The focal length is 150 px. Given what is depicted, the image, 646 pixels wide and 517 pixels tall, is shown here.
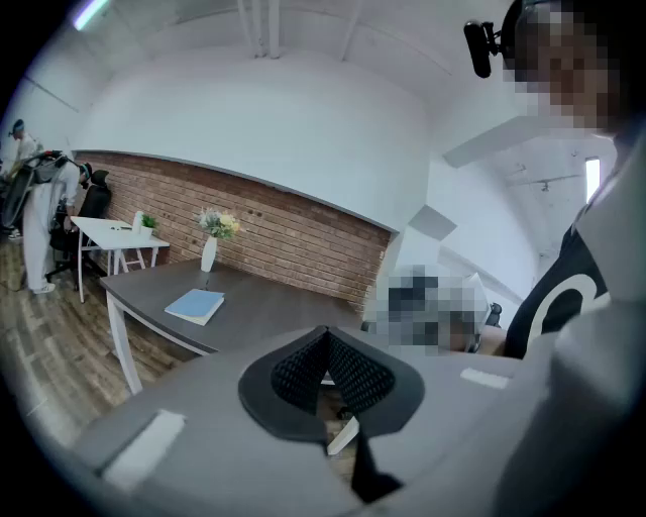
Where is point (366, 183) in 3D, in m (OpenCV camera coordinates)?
(0.302, -0.531, 1.017)

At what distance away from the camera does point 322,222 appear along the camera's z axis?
1143 mm

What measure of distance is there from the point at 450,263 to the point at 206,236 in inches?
83.03

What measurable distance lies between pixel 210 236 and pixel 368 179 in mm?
1112

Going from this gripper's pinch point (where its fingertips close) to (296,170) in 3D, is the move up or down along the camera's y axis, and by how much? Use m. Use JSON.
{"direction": "up", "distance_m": 0.638}

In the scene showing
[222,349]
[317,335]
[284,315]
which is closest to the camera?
[317,335]

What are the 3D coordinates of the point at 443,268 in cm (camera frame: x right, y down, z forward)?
(106.8, 10.3, 117.2)

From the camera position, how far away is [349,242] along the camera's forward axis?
119.4 centimetres

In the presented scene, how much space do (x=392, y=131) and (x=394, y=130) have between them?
3.0cm

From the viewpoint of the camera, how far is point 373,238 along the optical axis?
1.226 meters

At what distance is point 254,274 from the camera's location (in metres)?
1.082

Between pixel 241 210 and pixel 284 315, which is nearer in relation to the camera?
pixel 284 315

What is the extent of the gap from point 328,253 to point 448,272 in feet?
3.734

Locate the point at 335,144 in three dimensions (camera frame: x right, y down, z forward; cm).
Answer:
(7.7, -81.3, 96.1)

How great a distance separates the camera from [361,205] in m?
1.028

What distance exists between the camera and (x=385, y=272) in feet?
3.843

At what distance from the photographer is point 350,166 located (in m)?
0.990

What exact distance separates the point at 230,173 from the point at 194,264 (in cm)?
68.2

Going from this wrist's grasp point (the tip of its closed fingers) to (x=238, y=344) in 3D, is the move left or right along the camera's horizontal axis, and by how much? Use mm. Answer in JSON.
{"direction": "left", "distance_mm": 261}

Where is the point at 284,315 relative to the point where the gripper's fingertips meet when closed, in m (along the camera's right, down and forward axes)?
(-0.193, 0.214, 0.544)

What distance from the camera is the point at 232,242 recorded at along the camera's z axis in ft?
3.398

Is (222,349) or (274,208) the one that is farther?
(274,208)

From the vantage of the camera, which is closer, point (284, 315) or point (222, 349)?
point (222, 349)

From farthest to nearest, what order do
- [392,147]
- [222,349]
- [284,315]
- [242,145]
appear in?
[392,147] → [242,145] → [284,315] → [222,349]

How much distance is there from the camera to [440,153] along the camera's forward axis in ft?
3.011

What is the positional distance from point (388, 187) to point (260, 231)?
1.006 meters

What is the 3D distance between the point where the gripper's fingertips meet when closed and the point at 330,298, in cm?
106.3
